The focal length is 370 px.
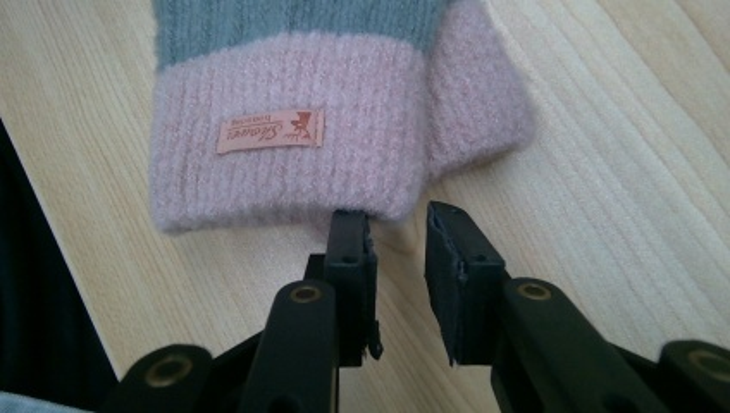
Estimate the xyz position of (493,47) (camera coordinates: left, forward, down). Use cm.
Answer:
(-4.3, 12.4, -5.4)

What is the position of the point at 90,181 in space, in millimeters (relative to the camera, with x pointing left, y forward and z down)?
(104, 141, -10)

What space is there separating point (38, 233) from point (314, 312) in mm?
172

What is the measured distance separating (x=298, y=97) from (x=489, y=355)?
0.275 ft

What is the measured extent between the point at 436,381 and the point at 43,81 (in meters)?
0.19

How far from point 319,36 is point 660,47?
11.2 centimetres

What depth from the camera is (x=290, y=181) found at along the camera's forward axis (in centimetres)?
10.6

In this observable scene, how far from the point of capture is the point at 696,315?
11.7 cm

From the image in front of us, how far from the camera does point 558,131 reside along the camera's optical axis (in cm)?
12.4

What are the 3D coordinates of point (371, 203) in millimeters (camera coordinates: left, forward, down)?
(-2, 98, -1)

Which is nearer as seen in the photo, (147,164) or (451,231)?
(451,231)

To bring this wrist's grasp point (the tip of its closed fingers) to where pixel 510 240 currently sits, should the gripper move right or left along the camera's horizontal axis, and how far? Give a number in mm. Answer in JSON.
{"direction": "right", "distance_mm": 40}

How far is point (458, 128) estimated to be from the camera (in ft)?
0.40

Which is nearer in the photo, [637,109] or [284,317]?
[284,317]

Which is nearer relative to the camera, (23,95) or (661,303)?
(661,303)

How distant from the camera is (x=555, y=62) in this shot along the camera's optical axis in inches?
4.93

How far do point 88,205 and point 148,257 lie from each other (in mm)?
32

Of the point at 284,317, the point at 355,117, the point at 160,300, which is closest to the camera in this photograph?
the point at 284,317

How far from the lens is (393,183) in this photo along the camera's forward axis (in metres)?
0.11

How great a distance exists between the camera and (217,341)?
13.2 cm

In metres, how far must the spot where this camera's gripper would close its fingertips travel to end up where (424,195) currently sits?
0.02

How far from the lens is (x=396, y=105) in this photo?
0.356 feet

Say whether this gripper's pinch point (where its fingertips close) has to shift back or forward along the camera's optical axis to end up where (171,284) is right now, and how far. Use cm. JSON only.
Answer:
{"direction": "forward", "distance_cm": 2.2}

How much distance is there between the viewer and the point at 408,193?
102 mm

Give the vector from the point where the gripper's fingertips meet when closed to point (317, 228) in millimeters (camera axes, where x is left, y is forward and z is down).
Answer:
(25, 17, -1)

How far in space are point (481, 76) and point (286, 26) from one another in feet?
0.21

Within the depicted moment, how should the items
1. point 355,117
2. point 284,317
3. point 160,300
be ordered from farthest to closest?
point 160,300 → point 355,117 → point 284,317
